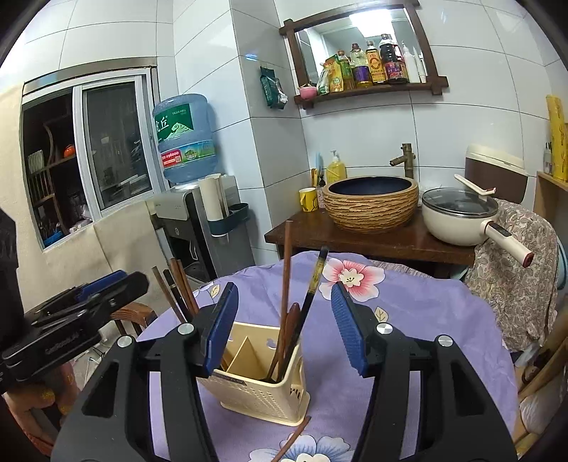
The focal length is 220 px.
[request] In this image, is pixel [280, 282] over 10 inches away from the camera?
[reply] Yes.
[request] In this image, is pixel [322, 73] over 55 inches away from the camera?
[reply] No.
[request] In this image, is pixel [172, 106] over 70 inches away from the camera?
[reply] No.
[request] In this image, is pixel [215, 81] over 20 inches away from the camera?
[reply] Yes.
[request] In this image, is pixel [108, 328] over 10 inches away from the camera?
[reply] Yes.
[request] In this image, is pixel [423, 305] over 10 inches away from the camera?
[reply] Yes.
